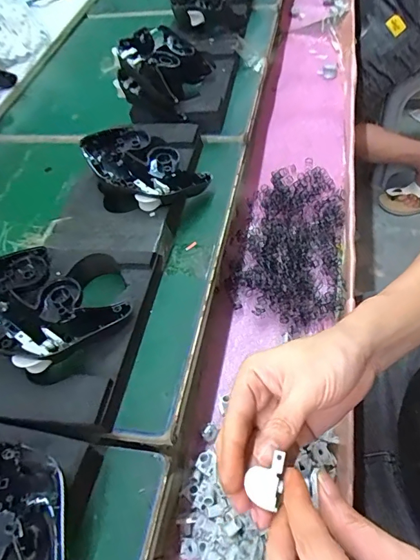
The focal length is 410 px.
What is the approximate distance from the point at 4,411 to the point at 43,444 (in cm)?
4.7

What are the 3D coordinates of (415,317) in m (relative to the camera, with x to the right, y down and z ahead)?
(0.176, 0.032, 0.331)

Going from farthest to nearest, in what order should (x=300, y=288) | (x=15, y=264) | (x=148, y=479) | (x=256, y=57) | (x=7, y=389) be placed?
1. (x=256, y=57)
2. (x=300, y=288)
3. (x=15, y=264)
4. (x=7, y=389)
5. (x=148, y=479)

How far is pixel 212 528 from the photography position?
0.360 meters

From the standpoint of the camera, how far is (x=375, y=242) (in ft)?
4.382

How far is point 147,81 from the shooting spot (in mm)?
562

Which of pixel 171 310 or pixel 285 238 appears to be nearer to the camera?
pixel 171 310

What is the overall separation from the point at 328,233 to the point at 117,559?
431mm

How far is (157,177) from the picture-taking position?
0.476m

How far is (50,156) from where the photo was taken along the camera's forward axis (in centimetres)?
62.9

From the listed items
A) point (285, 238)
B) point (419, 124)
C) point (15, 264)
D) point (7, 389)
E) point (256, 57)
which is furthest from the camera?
point (419, 124)

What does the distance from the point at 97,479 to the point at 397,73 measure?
48.96 inches

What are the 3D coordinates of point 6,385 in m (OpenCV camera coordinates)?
(-0.167, 0.089, 0.367)

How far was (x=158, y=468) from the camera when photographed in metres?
0.334

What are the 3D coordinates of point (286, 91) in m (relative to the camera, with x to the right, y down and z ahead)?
(0.152, -0.364, 0.799)

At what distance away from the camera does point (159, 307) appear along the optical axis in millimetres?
421

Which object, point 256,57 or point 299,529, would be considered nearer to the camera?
point 299,529

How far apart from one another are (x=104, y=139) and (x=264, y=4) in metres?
0.552

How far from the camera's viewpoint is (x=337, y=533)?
0.726 feet

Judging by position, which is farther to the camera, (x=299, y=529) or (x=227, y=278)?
(x=227, y=278)

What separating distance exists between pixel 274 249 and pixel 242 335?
129 millimetres

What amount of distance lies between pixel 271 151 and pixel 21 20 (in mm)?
533

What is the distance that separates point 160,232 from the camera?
0.443 meters
